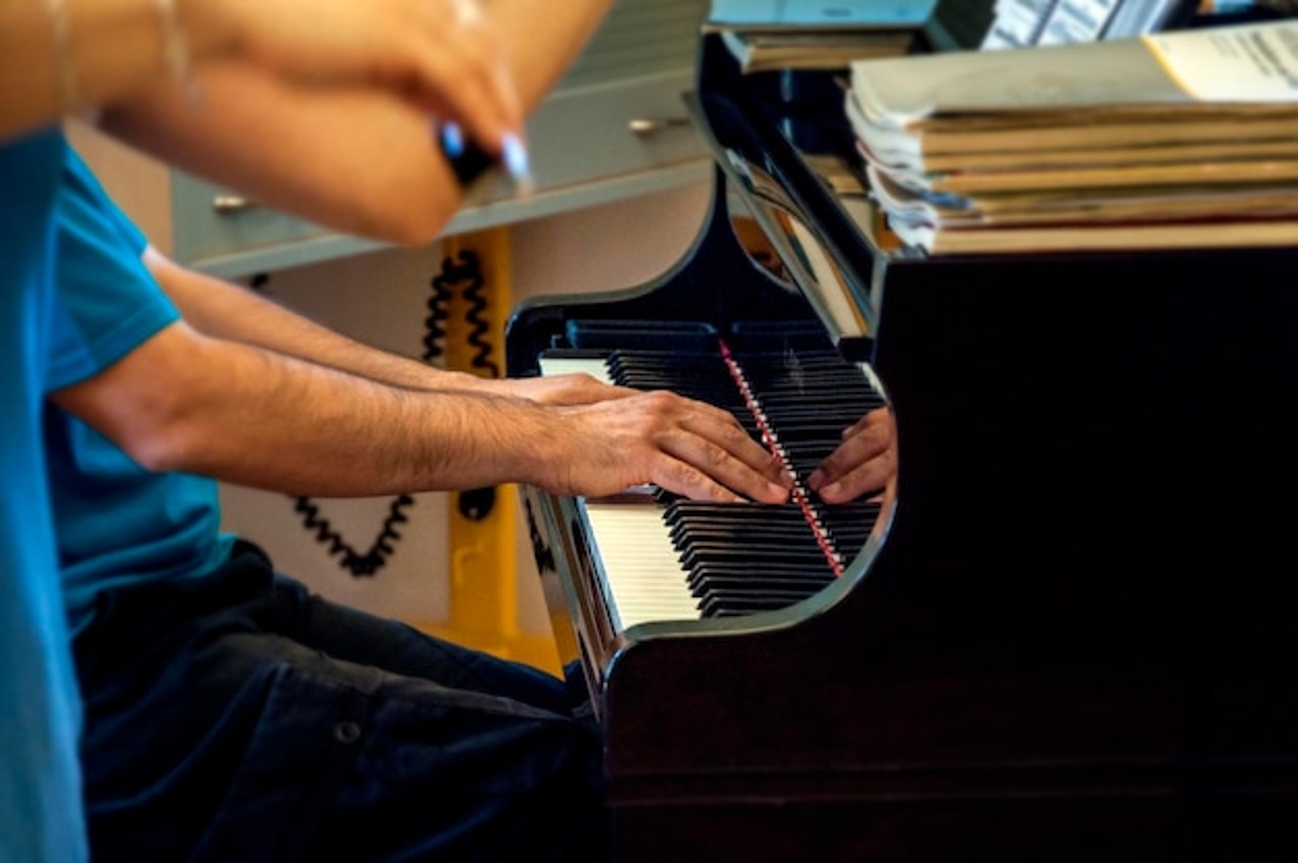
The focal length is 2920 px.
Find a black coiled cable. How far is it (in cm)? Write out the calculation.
Pixel: (428, 355)
Edge pixels: (349, 571), (477, 260)
Span in pixels = sqrt((477 - 349)^2 + (571 - 260)^2) = 336 px
Actual span ≈ 49.0 cm
Depth = focal length * actual span / span in pixels = 2920 * 49.0 / 336 = 425.8 cm
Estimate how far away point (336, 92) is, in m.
1.896
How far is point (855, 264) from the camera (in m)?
2.605
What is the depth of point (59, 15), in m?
1.828
